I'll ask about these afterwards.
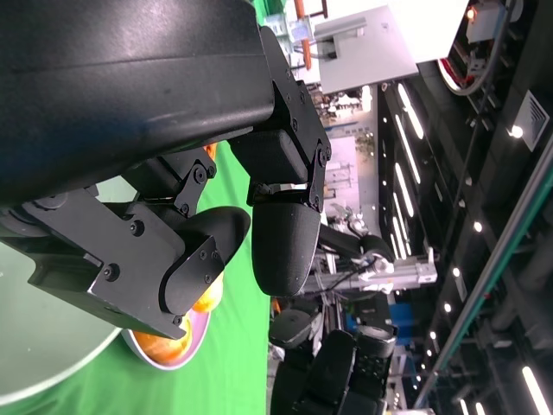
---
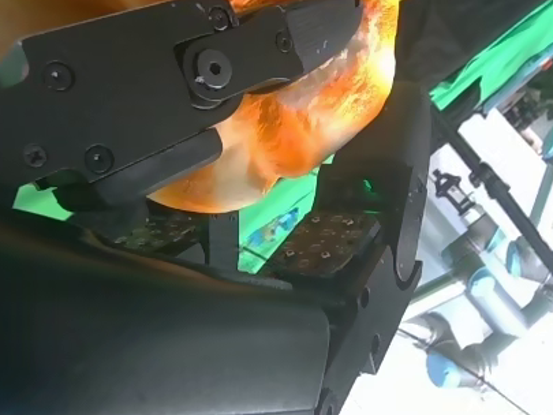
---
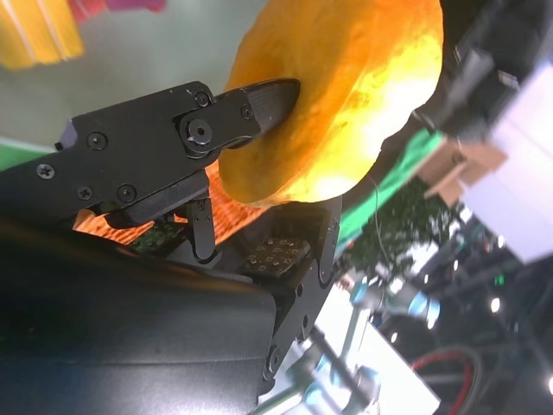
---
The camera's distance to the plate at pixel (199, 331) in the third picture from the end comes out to 0.424 meters.
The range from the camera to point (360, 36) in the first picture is 1.422 meters.
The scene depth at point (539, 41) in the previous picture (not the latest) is 1.307 meters.
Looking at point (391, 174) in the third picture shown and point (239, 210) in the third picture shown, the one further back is point (391, 174) in the third picture shown.
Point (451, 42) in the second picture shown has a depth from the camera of 0.870 meters.
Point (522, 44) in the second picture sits 1.101 meters from the camera.
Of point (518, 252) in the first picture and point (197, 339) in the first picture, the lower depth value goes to point (197, 339) in the first picture.
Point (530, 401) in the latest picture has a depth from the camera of 3.286 meters.
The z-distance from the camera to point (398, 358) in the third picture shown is 1.889 meters.
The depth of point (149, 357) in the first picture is 0.320 meters.
